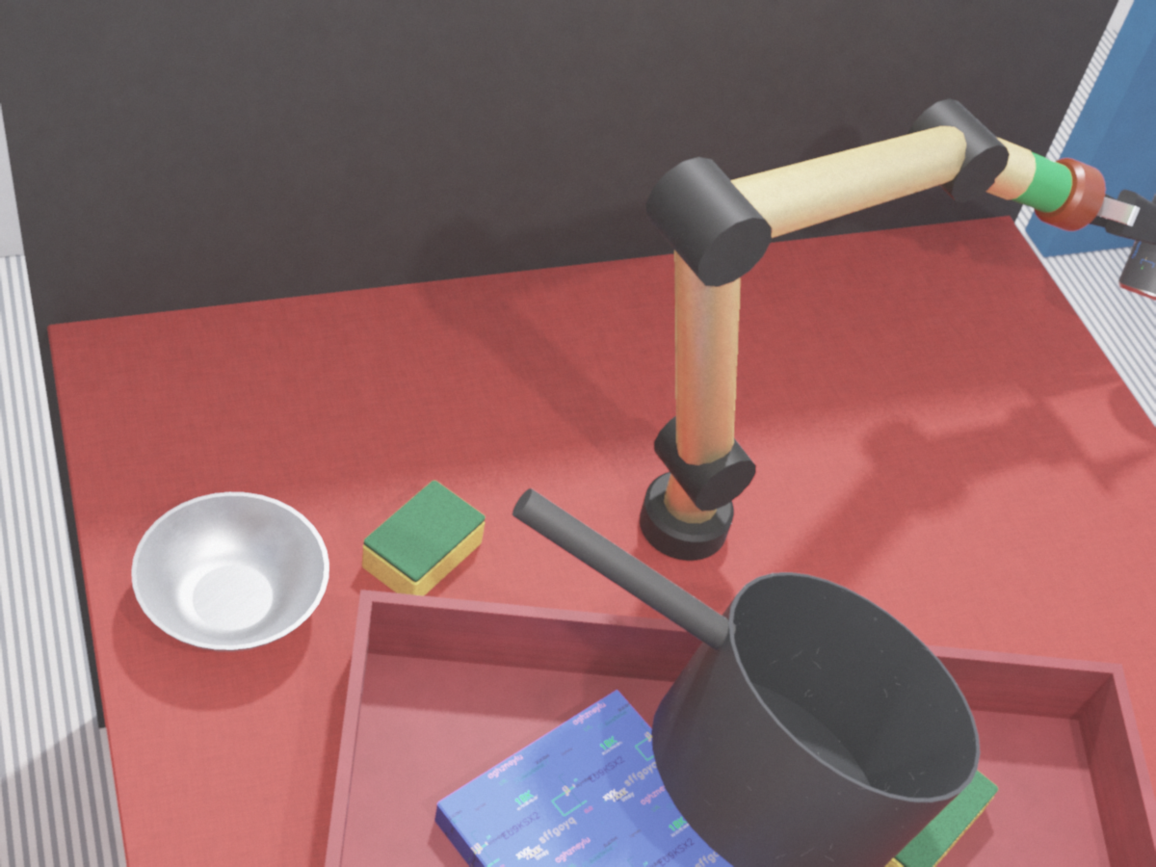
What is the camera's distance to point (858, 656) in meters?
1.19

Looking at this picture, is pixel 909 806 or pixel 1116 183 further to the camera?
pixel 1116 183

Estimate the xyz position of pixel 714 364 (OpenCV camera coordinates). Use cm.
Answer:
(10.0, -5.0, 116.4)

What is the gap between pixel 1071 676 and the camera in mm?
1255

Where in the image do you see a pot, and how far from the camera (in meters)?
(816, 691), 1.215 meters

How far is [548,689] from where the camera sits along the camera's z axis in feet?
4.10

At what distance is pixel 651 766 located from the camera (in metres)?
1.19

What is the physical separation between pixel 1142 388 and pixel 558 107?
61.07 inches

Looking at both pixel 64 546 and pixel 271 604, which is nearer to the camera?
pixel 271 604

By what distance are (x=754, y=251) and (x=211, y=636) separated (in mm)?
518

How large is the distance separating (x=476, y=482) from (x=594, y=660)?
21.4 centimetres

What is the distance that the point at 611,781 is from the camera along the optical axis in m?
1.17

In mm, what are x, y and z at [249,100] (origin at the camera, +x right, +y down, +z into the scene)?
(-270, -273, 1305)

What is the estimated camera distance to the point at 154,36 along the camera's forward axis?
1.23m

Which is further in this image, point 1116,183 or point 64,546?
point 1116,183

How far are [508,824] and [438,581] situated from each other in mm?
236

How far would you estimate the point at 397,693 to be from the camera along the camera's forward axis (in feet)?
4.03

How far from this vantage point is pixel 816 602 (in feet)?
3.85
